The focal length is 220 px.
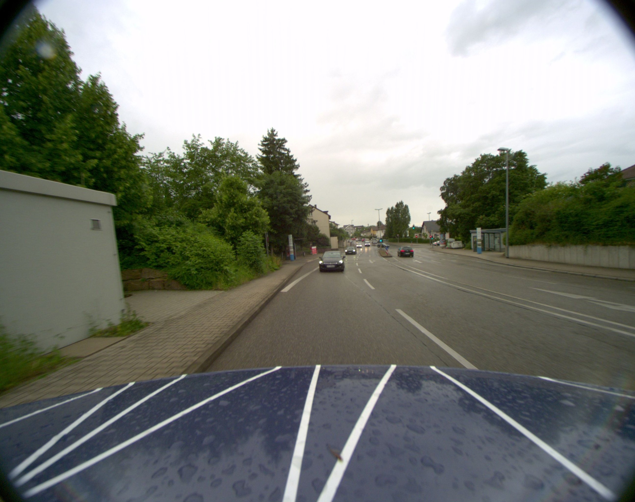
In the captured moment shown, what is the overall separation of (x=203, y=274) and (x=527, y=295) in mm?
11613

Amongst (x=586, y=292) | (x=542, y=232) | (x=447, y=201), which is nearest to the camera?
(x=586, y=292)

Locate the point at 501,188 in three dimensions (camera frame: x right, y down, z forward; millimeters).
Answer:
(29913, -10693, 36576)

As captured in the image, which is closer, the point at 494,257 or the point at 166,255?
the point at 166,255

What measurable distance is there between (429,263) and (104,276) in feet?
71.6

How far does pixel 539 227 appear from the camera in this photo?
681 inches

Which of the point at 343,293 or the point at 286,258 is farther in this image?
the point at 286,258

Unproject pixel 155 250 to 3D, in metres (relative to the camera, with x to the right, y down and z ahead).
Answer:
(-6.50, -0.10, 8.86)

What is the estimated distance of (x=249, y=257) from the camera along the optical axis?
1222 cm

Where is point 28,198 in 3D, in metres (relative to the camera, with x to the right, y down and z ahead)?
(-4.37, -0.83, 3.36)

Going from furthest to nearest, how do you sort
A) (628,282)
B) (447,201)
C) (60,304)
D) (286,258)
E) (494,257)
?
(447,201) > (286,258) > (494,257) > (628,282) > (60,304)

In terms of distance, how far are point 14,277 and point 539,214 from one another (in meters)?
24.8

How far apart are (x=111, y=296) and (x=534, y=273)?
1879 cm

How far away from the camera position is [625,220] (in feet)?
37.8

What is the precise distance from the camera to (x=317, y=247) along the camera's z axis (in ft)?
171

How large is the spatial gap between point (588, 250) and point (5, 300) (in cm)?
2277

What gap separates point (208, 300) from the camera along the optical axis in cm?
735

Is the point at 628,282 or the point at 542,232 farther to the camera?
the point at 542,232

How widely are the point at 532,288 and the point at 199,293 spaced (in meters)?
12.7

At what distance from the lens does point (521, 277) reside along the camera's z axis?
38.9 feet

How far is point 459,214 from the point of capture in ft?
137

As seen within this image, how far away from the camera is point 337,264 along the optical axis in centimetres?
1625

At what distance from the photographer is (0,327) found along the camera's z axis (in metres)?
3.01
